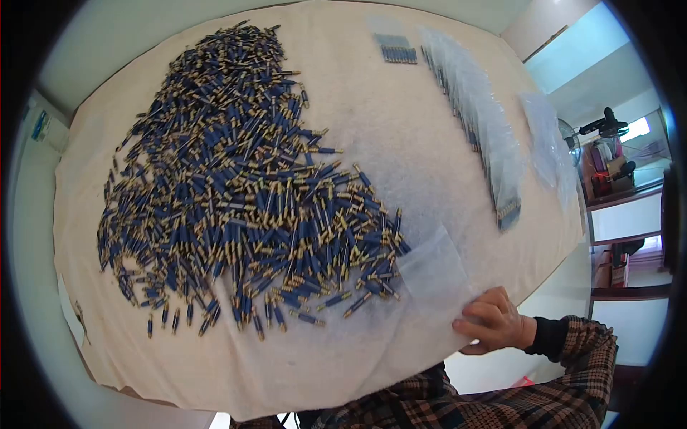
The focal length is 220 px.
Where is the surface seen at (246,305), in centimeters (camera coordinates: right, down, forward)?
(-10.2, 9.2, 20.3)

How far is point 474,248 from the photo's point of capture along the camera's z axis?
25.3cm

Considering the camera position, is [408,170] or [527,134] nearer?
[408,170]

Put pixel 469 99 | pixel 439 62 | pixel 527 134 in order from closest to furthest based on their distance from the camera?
pixel 469 99, pixel 439 62, pixel 527 134

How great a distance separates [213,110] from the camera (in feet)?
0.713

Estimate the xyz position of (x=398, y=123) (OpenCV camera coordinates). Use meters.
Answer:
(0.073, -0.126, 0.266)

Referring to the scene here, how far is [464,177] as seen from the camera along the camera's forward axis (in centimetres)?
26.9

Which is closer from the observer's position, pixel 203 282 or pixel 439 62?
pixel 203 282

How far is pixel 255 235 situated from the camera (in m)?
0.205

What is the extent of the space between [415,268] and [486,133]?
0.204m

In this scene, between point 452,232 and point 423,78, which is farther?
point 423,78

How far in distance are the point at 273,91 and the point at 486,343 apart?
0.441 metres

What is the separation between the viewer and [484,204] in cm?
26.8

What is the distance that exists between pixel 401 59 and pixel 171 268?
0.440 m

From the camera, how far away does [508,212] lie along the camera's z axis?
26.2 cm

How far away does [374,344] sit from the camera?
0.709 feet

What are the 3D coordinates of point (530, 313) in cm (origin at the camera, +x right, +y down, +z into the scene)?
(34.4, 17.5, 26.6)

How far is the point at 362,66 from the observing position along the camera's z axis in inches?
10.66

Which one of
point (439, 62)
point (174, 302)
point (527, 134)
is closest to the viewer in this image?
point (174, 302)

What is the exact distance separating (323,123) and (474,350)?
0.374m

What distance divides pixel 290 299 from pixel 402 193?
0.173m

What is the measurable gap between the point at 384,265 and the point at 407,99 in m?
0.231

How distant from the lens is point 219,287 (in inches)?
7.63
